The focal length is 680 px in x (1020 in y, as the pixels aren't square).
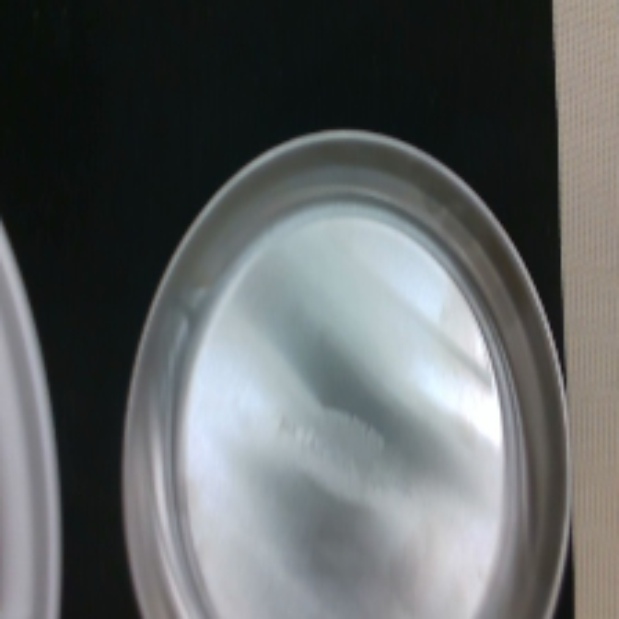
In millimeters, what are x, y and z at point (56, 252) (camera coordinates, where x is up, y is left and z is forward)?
(15, 103, 269)

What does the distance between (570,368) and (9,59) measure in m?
0.24

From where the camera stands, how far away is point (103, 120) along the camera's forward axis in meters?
0.27

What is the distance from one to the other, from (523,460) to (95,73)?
0.20 meters

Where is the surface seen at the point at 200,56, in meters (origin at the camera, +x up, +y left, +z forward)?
(0.068, 0.048, 0.273)

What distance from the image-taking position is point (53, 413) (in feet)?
0.87

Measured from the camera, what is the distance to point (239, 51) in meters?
0.27

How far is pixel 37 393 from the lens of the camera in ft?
0.85

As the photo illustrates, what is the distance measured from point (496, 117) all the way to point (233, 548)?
154 mm

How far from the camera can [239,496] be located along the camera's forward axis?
0.27 meters

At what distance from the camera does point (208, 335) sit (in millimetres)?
268

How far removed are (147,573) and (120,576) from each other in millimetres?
11

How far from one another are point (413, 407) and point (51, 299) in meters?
0.14

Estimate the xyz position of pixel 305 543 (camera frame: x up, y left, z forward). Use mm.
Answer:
(-61, 6, 265)

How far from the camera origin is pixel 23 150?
270 mm

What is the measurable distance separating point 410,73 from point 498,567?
13.5 cm

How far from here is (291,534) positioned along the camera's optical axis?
26.5cm

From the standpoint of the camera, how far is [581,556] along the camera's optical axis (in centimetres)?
26.8
